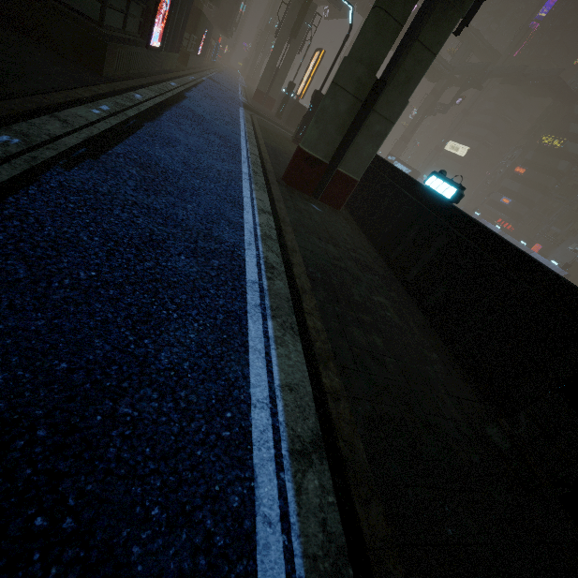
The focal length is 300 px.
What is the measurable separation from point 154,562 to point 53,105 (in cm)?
690

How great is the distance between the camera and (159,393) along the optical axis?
224cm

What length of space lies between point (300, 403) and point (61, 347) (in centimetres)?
198

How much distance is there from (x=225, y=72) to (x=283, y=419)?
55.2 metres

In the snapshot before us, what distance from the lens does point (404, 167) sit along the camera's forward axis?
52594mm

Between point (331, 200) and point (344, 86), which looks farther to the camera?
point (331, 200)

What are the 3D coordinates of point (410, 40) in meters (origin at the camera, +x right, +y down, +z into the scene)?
(3.18, -6.48, 7.76)

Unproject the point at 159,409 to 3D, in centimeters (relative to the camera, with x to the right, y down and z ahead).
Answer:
(-92, 86, 215)

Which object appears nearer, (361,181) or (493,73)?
(361,181)

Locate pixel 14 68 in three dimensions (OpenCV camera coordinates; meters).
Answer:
(-5.10, -4.10, 5.51)

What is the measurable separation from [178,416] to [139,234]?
2350 millimetres

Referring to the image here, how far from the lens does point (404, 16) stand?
7.19 metres

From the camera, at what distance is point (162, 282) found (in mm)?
3168

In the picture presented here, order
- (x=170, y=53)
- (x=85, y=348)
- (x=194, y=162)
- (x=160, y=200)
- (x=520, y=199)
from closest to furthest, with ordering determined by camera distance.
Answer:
1. (x=85, y=348)
2. (x=160, y=200)
3. (x=194, y=162)
4. (x=170, y=53)
5. (x=520, y=199)

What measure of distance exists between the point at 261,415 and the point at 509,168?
82895 millimetres

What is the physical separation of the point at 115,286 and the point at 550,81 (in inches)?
3221

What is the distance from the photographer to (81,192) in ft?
12.1

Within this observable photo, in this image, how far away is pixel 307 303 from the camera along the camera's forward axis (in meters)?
4.29

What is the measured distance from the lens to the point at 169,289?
3140 millimetres

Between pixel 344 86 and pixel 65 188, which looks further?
pixel 344 86

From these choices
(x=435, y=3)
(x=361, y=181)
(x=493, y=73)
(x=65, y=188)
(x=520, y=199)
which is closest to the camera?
(x=65, y=188)

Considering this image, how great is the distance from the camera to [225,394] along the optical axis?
2.51 metres

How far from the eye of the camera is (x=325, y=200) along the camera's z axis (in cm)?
968
